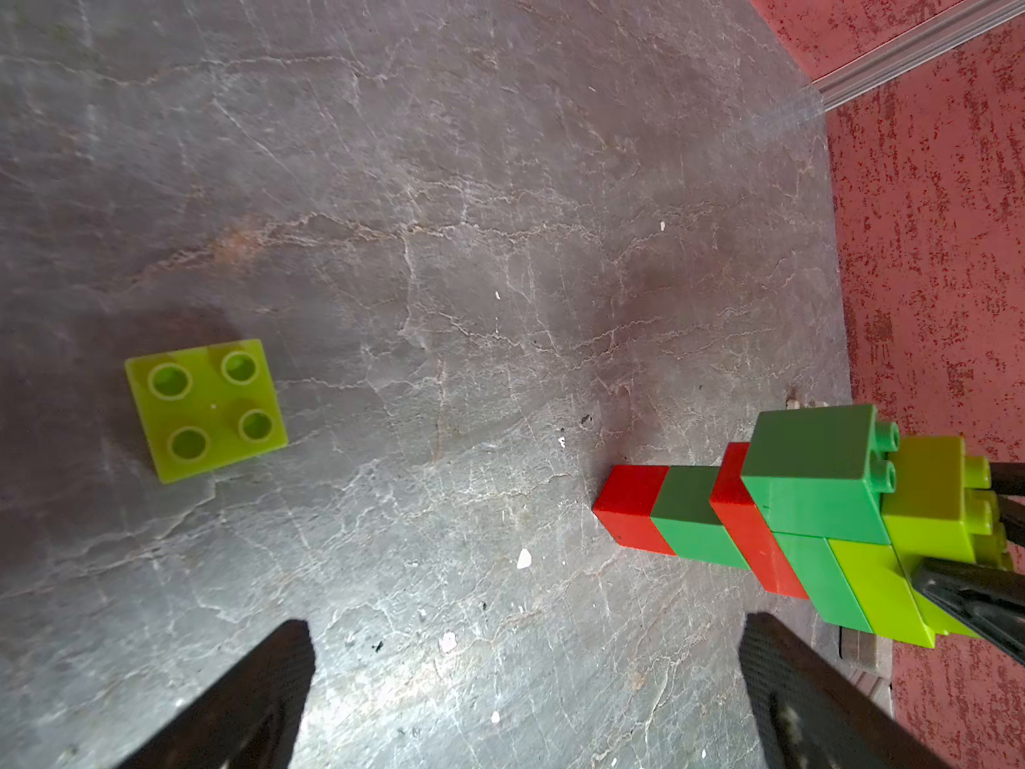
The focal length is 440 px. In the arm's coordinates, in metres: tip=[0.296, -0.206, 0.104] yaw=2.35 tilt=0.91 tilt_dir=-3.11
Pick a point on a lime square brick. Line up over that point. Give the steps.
Lime square brick: pixel (203, 393)
Where the gripper would land: (363, 563)
Error right in the picture: about -0.055 m
Error up in the picture: about 0.053 m
Picture right, in the arm's axes = (cos(yaw), sin(yaw)) = (cos(2.35), sin(2.35)) = (-0.703, 0.711)
Picture up, in the arm's axes = (-sin(yaw), cos(yaw)) = (-0.711, -0.703)
Move = error right * picture right + error up * picture up = -0.055 * (-0.703, 0.711) + 0.053 * (-0.711, -0.703) = (0.001, -0.076) m
Goal = tip + move = (0.296, -0.206) + (0.001, -0.076) = (0.297, -0.282) m
Length of the move = sqrt(0.001^2 + (-0.076)^2) = 0.076 m
Lined up already (within 0.02 m)? 0.076 >= 0.02, so no
